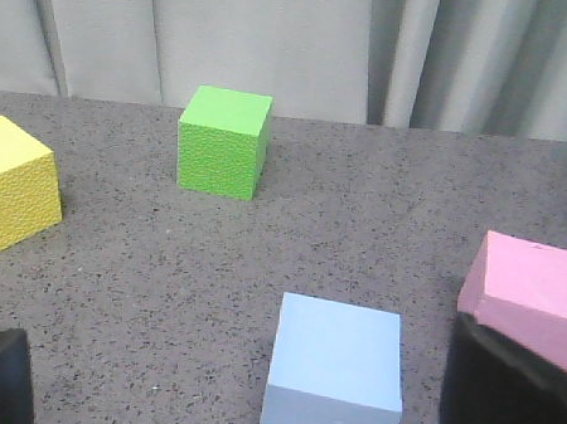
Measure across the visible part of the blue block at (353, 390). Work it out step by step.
Actual size ≈ 6.0 cm
Opposite edges: (270, 374), (401, 400)
Apparent size = sqrt((401 - 270)^2 + (400 - 374)^2) = 134 px
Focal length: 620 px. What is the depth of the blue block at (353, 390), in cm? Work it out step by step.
Distance from the camera = focal length * actual size / apparent size = 620 * 6.0 / 134 = 27.8 cm
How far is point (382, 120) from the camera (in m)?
0.61
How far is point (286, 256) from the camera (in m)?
0.44
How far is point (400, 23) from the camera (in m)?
0.55
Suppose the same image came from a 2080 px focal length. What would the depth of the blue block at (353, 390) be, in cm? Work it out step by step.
Distance from the camera = focal length * actual size / apparent size = 2080 * 6.0 / 134 = 93.1 cm
